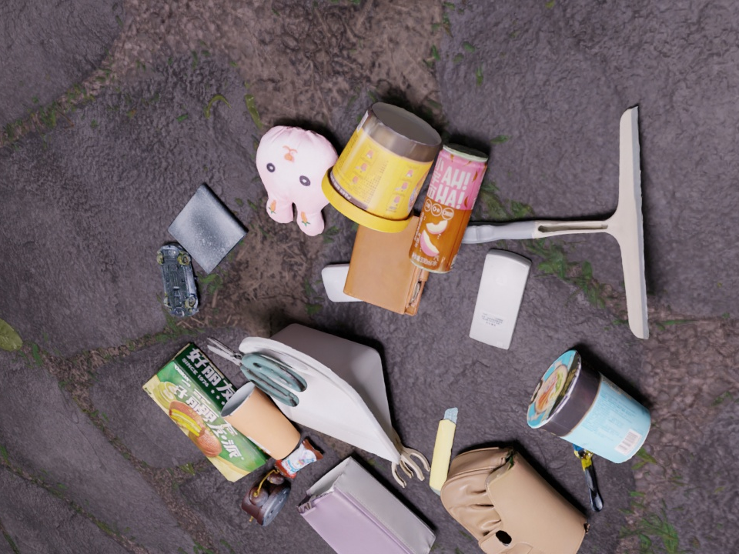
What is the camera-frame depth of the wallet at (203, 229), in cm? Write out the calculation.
Edges: (185, 205), (229, 252)
Actual size across the view ≈ 9.7 cm
Size in pixels = √((229 − 185)² + (252 − 205)²) = 64 px
Focal length ≈ 710 px
Distance from the camera = focal length × actual size ÷ size in pixels = 710 × 9.7 ÷ 64 = 107.6 cm
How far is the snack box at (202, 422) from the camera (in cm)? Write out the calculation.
Edges: (166, 363), (261, 466)
Actual size across the view ≈ 24.3 cm
Size in pixels = √((261 − 166)² + (466 − 363)²) = 140 px
Distance from the camera = focal length × actual size ÷ size in pixels = 710 × 24.3 ÷ 140 = 123.2 cm
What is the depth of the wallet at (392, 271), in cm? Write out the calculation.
Edges: (413, 215), (413, 315)
Actual size across the view ≈ 13.0 cm
Size in pixels = 315 − 215 = 100 px
Distance from the camera = focal length × actual size ÷ size in pixels = 710 × 13.0 ÷ 100 = 92.3 cm
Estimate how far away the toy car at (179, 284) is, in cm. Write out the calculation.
Edges: (171, 242), (184, 317)
Actual size across the view ≈ 12.1 cm
Size in pixels = √((184 − 171)² + (317 − 242)²) = 76 px
Distance from the camera = focal length × actual size ÷ size in pixels = 710 × 12.1 ÷ 76 = 113.0 cm
